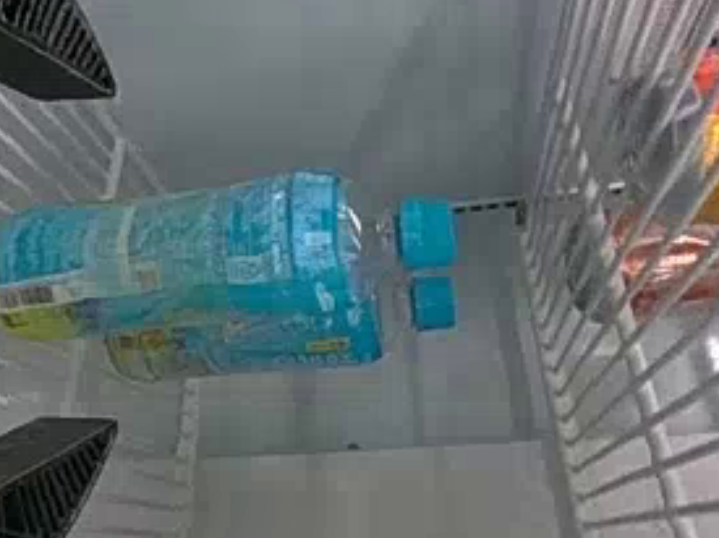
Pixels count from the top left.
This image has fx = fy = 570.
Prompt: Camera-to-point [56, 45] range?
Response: about 13.2 cm

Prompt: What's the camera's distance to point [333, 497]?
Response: about 42.8 cm

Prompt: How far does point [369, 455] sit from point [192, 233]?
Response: about 27.4 cm

